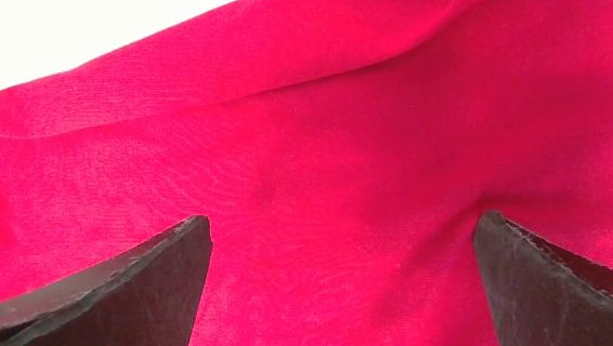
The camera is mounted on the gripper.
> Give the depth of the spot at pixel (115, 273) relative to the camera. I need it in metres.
The camera is separated from the spot at pixel (115, 273) by 0.098 m.
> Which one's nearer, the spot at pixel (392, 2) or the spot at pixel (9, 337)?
Looking at the spot at pixel (392, 2) and the spot at pixel (9, 337), what sits nearer the lens is the spot at pixel (9, 337).
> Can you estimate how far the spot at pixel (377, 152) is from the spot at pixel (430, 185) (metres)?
The spot at pixel (430, 185) and the spot at pixel (377, 152) sit about 0.021 m from each other.
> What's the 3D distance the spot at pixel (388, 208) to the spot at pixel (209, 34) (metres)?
The 3D distance between the spot at pixel (388, 208) and the spot at pixel (209, 34) comes to 0.090 m.
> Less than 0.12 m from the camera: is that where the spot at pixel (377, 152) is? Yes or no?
no
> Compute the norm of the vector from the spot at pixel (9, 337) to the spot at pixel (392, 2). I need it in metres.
The spot at pixel (392, 2) lies at a distance from the spot at pixel (9, 337) of about 0.127 m.
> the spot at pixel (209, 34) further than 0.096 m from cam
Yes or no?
yes
